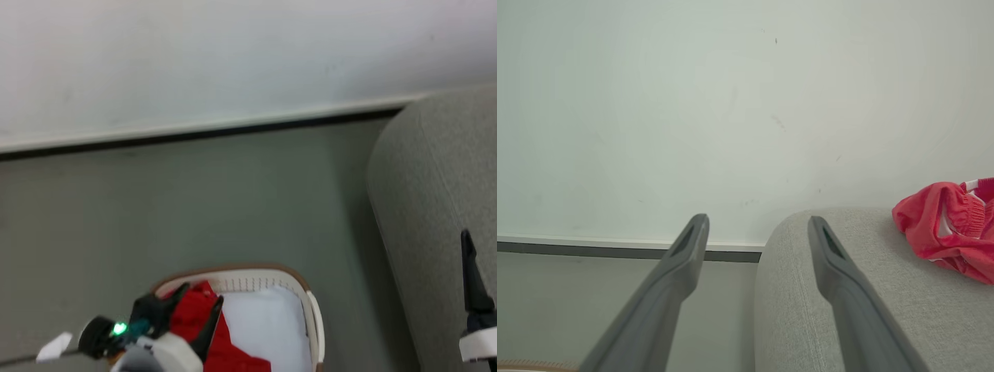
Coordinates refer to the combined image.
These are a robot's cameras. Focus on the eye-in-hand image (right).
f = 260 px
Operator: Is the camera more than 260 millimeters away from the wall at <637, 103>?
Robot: yes
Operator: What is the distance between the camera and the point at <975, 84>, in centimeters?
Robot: 53.7 centimeters
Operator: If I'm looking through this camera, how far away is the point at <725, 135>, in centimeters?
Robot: 61.6 centimeters
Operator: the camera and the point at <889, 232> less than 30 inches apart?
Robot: yes
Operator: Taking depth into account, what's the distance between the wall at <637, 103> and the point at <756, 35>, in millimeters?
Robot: 297 millimeters
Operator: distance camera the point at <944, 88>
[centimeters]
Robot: 54.8 centimeters
